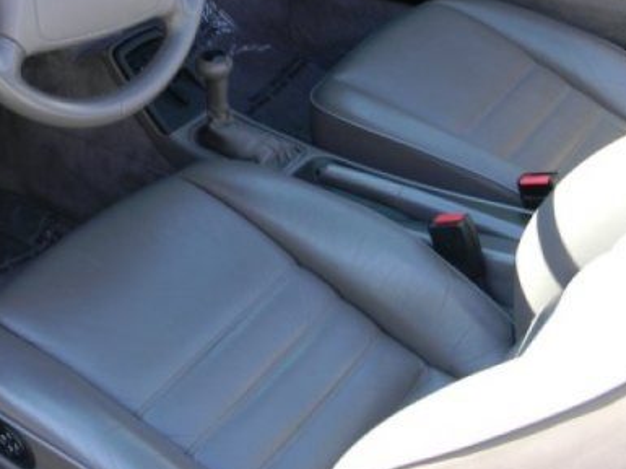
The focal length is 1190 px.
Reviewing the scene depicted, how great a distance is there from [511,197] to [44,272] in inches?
35.7

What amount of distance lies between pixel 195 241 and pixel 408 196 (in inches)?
21.0

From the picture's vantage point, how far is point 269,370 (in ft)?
5.13

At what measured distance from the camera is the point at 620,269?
110 centimetres

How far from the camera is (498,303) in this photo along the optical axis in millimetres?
1834

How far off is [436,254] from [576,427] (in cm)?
89

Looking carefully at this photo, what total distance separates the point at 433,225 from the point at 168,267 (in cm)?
46

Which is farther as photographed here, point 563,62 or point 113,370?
point 563,62

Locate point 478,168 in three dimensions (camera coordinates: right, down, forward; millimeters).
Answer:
(304, -122, 2197)

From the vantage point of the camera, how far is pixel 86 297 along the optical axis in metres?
1.60

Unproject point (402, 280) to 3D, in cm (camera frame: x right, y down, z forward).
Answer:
(12, 6, 168)

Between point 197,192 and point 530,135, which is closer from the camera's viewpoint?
point 197,192

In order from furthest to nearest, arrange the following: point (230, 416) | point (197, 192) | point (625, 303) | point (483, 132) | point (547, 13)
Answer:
point (547, 13) > point (483, 132) > point (197, 192) > point (230, 416) > point (625, 303)

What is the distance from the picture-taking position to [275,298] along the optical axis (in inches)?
65.0

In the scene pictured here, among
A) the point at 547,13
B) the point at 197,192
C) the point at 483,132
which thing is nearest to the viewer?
the point at 197,192

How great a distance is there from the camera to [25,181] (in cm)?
256

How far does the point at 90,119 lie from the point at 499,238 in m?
0.70

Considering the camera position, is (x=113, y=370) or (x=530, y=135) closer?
(x=113, y=370)

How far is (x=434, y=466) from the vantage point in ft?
3.24

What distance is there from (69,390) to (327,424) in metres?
0.33

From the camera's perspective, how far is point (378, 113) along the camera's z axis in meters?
2.27

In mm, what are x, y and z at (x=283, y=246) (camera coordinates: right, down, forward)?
(-43, 18, 1738)

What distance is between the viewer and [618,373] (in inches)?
34.7
